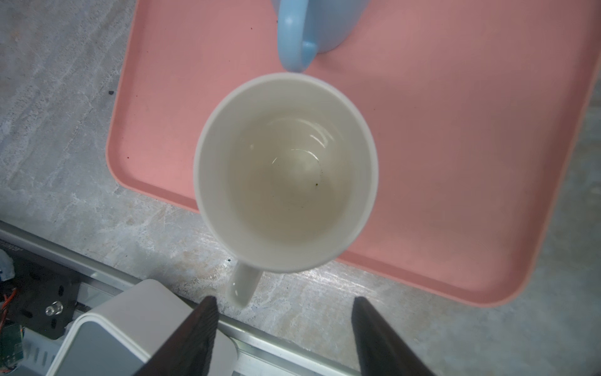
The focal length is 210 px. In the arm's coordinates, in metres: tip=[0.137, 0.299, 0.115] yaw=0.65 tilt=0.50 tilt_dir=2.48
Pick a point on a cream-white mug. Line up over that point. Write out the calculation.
Cream-white mug: pixel (286, 173)
Where the gripper would land: (303, 248)
Gap right in the image ≈ -0.016 m
Gap up in the image ≈ 0.065 m
Image right, in the arm's axes = (cos(yaw), sin(yaw)) = (cos(0.65), sin(0.65)) = (0.796, 0.605)
Image up, in the arm's axes = (-sin(yaw), cos(yaw)) = (-0.605, 0.796)
Move = gap right × image right + gap up × image up = -0.016 × (0.796, 0.605) + 0.065 × (-0.605, 0.796) = (-0.052, 0.042) m
Goal = tip + move = (0.137, 0.299) + (-0.052, 0.042) = (0.085, 0.341) m
Length of the move = √((-0.052)² + 0.042²) = 0.067 m
Lined up before the move (within 0.02 m)? 0.067 ≥ 0.02, so no
